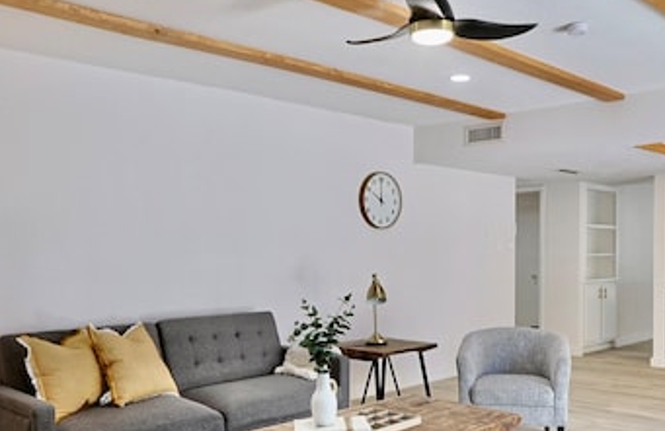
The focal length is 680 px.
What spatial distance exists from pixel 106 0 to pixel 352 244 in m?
3.03

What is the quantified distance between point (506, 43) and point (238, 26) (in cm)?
143

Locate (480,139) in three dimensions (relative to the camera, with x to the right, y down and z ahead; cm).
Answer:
(128, -66, 571)

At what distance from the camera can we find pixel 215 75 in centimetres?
459

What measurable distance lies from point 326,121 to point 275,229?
1.02 meters

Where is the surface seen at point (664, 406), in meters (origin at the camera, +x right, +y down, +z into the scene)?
(2.76, 1.60, 5.28)

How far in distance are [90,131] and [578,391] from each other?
14.9 feet

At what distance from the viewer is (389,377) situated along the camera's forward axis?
6160 mm

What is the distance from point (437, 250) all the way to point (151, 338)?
10.2 ft

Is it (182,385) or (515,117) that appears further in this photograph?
(515,117)

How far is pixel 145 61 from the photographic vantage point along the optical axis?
431 cm

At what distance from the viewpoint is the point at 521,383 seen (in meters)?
4.28

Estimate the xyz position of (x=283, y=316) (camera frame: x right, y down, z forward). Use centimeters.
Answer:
(-35, 78, 530)

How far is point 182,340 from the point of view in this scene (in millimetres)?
4447

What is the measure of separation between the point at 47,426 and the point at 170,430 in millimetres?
593

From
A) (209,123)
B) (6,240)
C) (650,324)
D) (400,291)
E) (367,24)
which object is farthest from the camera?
(650,324)

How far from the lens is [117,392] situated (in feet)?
12.7

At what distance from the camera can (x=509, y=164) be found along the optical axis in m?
6.25

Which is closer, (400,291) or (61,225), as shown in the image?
(61,225)

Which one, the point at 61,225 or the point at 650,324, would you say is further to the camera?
the point at 650,324

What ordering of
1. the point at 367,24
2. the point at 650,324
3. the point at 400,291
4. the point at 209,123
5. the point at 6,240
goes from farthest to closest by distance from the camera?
the point at 650,324 → the point at 400,291 → the point at 209,123 → the point at 6,240 → the point at 367,24

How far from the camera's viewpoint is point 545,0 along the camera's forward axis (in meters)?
2.98

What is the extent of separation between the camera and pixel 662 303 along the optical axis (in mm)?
7138
